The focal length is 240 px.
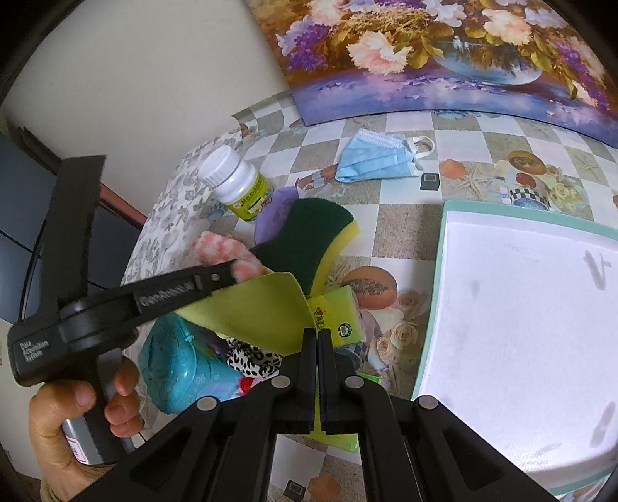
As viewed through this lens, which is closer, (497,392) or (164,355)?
(497,392)

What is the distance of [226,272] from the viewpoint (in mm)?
163

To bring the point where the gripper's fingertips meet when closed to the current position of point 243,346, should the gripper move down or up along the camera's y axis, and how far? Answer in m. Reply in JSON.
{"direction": "down", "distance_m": 0.026}

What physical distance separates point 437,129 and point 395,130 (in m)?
0.058

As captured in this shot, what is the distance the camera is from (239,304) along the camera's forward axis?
0.459 ft

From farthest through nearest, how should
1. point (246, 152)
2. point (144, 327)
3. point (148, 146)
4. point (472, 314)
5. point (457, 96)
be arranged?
1. point (148, 146)
2. point (246, 152)
3. point (144, 327)
4. point (457, 96)
5. point (472, 314)

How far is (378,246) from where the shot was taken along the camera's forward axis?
21.5 centimetres

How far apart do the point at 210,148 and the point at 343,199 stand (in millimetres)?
462

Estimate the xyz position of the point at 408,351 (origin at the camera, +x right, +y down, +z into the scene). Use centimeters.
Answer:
(7.5, 6.3, 16.9)

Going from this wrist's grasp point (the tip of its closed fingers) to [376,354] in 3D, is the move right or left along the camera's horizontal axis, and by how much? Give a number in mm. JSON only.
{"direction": "right", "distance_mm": 50}

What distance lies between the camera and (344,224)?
0.209 m

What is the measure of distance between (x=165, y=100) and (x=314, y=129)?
485 millimetres

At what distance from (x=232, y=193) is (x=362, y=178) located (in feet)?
0.471

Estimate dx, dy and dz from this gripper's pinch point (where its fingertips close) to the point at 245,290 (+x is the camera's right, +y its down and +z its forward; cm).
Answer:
(-4.1, -2.5, 0.7)

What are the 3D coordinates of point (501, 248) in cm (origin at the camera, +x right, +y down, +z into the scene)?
(16.2, -2.0, 15.6)

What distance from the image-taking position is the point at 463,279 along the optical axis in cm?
16.6

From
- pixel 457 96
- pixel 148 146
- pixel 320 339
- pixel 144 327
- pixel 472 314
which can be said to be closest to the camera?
pixel 320 339

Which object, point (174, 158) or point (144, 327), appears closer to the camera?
point (144, 327)

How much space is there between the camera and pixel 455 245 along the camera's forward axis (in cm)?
17.7

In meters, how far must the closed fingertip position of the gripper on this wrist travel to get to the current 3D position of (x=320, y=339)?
0.019

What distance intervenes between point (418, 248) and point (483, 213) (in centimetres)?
7.0

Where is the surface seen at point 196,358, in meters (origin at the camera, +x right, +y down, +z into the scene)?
(-0.092, 0.068, 0.163)

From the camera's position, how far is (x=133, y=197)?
1.039 metres

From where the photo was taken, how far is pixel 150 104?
1.433 ft

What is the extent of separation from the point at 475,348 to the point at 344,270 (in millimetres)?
136

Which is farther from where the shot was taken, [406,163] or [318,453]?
[406,163]

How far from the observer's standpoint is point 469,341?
147mm
